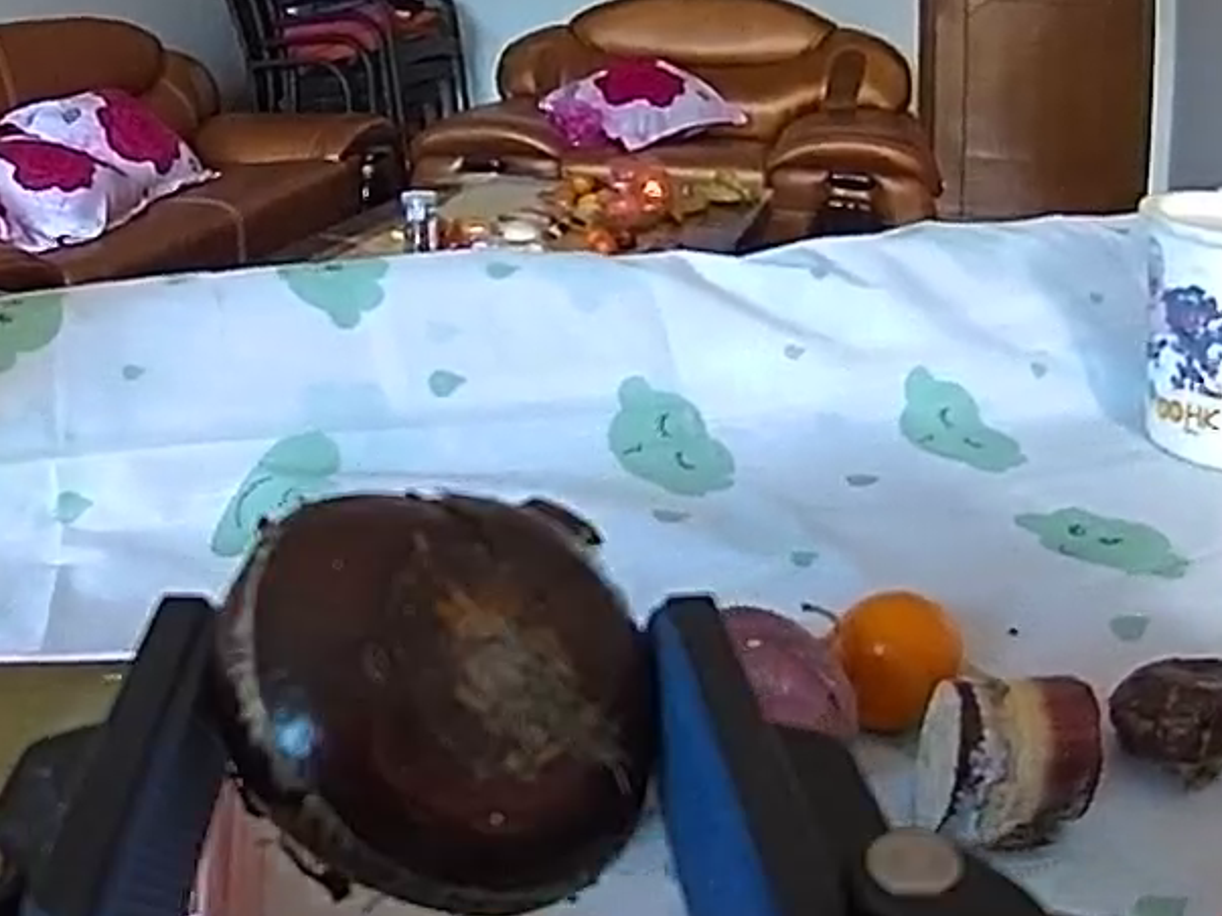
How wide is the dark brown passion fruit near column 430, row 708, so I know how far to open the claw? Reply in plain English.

About 3.8cm.

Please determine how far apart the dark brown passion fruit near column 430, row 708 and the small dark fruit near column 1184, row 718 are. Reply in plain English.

The distance is about 23.4cm.

